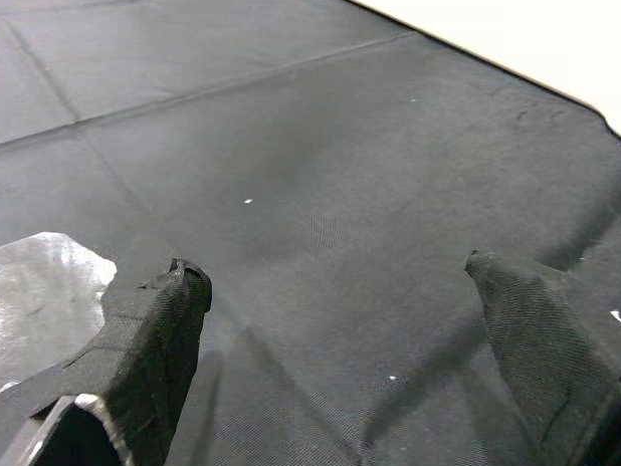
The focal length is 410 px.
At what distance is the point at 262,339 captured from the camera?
0.136 meters

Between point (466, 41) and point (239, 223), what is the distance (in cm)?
25.8

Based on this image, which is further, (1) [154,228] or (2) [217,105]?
(2) [217,105]

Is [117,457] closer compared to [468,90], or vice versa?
[117,457]

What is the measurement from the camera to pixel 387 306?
0.488 feet

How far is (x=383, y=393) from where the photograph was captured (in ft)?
0.412

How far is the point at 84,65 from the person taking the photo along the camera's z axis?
27.3 centimetres

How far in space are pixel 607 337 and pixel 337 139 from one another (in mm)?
179

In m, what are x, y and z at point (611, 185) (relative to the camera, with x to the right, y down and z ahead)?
(0.155, -0.025, 0.209)

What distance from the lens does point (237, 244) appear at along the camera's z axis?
0.166m

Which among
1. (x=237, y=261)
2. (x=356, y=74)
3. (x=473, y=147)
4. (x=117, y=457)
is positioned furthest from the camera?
(x=356, y=74)

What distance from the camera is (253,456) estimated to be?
110mm

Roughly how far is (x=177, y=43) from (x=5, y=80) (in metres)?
0.113

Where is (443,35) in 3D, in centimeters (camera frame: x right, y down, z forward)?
(10.9, -16.1, 33.2)

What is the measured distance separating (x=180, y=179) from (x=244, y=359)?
3.92 inches

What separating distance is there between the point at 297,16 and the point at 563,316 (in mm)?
355

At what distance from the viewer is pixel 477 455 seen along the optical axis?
114 millimetres

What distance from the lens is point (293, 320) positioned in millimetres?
142

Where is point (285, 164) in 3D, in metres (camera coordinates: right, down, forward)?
(-0.012, -0.034, 0.207)

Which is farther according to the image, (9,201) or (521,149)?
(521,149)

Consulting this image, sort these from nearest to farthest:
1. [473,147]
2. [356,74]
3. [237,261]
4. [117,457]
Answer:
[117,457], [237,261], [473,147], [356,74]

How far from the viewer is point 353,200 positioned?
0.190m

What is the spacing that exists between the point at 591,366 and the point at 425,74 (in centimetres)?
26.6
